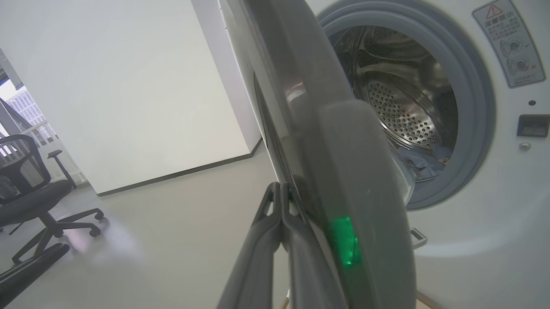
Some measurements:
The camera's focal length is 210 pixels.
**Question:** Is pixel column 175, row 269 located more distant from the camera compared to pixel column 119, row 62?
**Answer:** No

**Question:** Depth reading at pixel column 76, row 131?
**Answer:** 1.93 m

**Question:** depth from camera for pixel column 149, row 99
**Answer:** 1.74 m

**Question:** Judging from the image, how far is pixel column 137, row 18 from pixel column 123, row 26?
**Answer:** 0.14 m

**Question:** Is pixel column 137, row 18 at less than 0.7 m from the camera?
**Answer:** No

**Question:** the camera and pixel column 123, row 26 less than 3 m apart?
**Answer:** Yes

